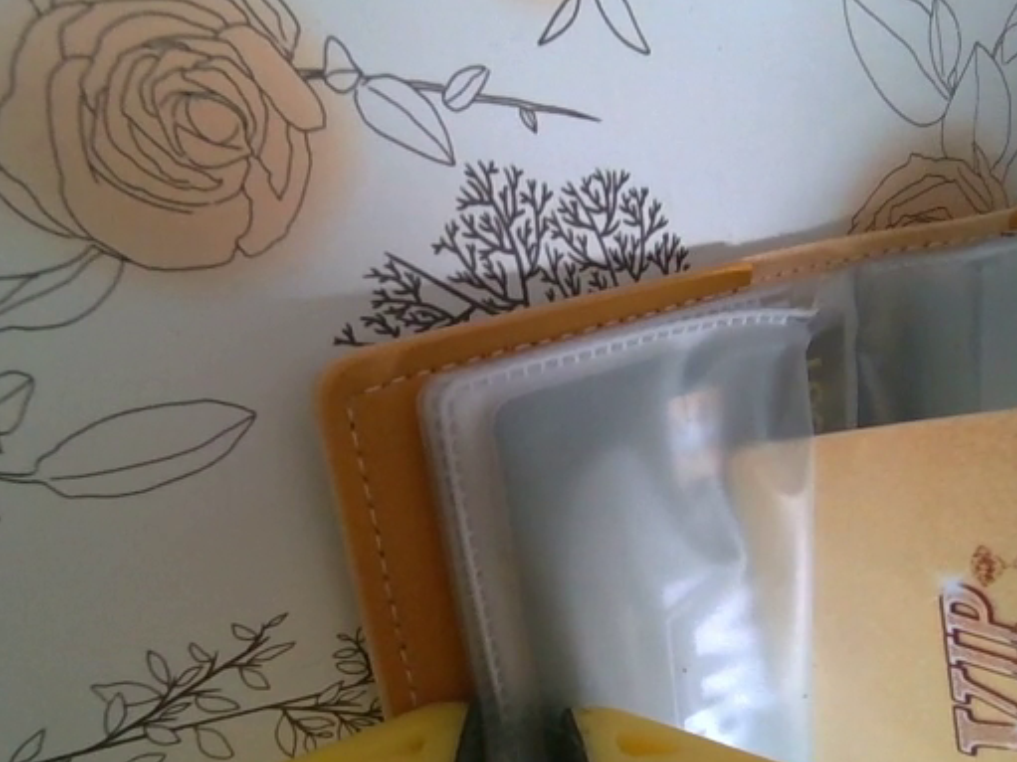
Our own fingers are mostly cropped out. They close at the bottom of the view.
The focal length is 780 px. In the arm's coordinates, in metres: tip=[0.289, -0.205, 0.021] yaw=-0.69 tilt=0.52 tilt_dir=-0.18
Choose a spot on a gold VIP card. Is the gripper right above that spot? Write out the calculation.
Gold VIP card: at (940, 613)
Spot straight below the gripper: (523, 738)
Error right in the image ≈ 0.056 m
Error up in the image ≈ 0.010 m
Image right, in the arm's axes = (cos(yaw), sin(yaw)) = (cos(-0.69), sin(-0.69)) = (0.771, -0.637)
Image up, in the arm's axes = (-sin(yaw), cos(yaw)) = (0.637, 0.771)
Move = error right × image right + error up × image up = 0.056 × (0.771, -0.637) + 0.010 × (0.637, 0.771) = (0.050, -0.028) m
Target = tip + move = (0.289, -0.205) + (0.050, -0.028) = (0.339, -0.233) m
Distance to move = √(0.050² + (-0.028)²) = 0.057 m
Lined up (within 0.02 m)? 0.057 ≥ 0.02, so no
